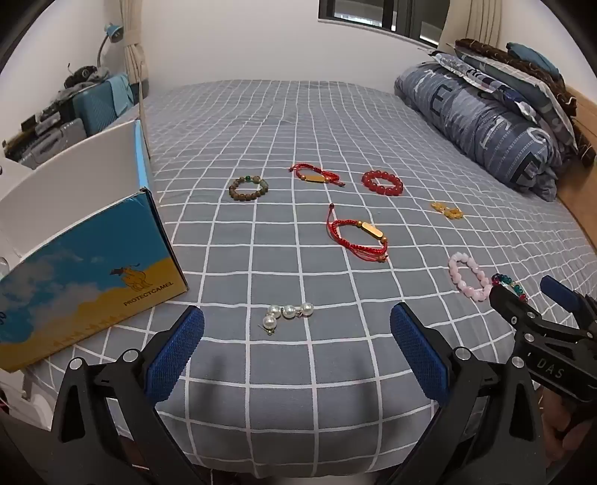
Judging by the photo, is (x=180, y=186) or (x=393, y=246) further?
(x=180, y=186)

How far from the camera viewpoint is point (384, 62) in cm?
88.3

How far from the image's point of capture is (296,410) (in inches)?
5.31

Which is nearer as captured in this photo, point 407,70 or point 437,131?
point 437,131

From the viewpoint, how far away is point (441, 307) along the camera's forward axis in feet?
0.65

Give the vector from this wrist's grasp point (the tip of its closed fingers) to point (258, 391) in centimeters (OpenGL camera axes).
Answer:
(-2.9, -7.3, -1.3)

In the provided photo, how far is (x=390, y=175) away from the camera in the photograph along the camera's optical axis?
1.256 feet

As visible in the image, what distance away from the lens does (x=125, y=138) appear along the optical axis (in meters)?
0.24

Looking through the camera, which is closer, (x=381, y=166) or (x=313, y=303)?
(x=313, y=303)

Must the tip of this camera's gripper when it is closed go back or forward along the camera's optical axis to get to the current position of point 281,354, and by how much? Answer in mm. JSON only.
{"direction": "forward", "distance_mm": 35}

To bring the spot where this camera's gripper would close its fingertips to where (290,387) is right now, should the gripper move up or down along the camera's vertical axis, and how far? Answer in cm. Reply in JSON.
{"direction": "down", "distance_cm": 7.0}

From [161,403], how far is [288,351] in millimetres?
117

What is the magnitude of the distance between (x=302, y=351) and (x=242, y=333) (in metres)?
0.05

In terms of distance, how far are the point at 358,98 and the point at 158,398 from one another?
1148 mm

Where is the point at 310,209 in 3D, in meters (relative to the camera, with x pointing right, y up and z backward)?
(0.018, 0.046, -0.296)

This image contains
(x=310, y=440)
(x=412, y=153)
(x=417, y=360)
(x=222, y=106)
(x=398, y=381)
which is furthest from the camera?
(x=222, y=106)

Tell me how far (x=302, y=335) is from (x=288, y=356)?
0.02 meters

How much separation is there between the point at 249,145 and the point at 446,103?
31.53 inches

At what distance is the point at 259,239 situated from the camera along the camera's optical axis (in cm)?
25.6

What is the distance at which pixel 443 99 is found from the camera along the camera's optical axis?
25.39 inches

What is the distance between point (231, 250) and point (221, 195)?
4.21 inches

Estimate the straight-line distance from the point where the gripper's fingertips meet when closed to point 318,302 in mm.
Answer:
78

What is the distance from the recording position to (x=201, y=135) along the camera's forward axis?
20.60 inches

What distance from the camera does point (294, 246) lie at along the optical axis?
25.1 cm

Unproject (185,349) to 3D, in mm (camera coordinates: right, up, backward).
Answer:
(-50, -46, -86)

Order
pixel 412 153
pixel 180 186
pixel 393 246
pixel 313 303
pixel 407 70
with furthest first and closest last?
pixel 407 70 > pixel 412 153 > pixel 180 186 > pixel 393 246 > pixel 313 303

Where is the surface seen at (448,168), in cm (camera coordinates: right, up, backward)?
(39.9, 20.2, -48.4)
